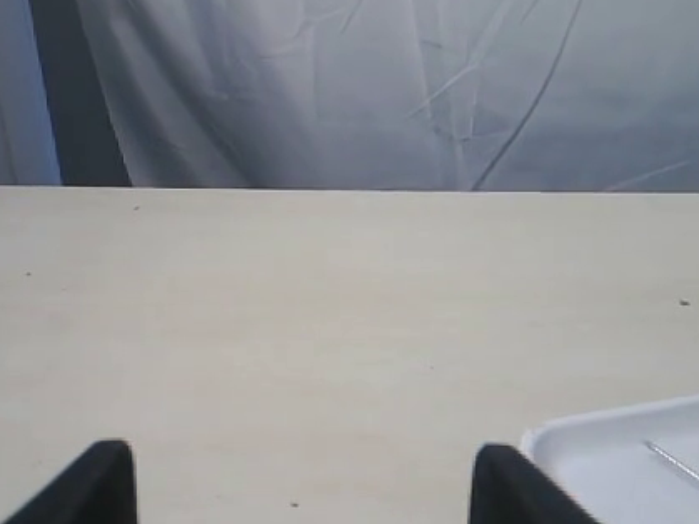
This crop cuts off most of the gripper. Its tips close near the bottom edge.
Tell me which way, left or right, the TCP should go for the metal skewer. Answer in a sentence.
For the metal skewer, it's right.
how far do the fingers have to go forward to get to the metal skewer
Roughly is fine. Tell me briefly.
Around 10 inches forward.
